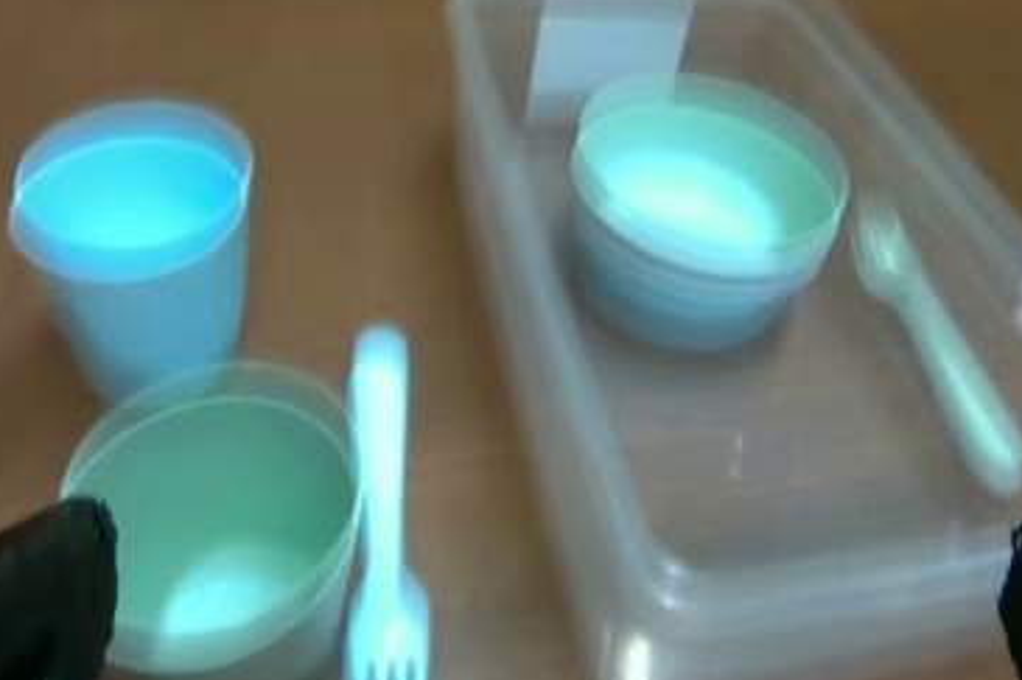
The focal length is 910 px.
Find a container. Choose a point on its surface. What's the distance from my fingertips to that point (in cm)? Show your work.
Where the fingertips would meet: pixel (558, 543), depth ≈ 9.5 cm
Container: pixel (782, 527), depth ≈ 34.1 cm
Forward = object depth - fingertip depth = 34.1 - 9.5 = 24.6 cm
Right of the fingertips ≈ 8.2 cm
Down from the fingertips ≈ 8.1 cm
Total distance = √(forward² + right² + down²) = √(24.6² + 8.2² + 8.1²) = 27.2 cm
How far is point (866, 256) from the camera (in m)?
0.438
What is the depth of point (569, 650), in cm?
29.7
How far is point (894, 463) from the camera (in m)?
0.371
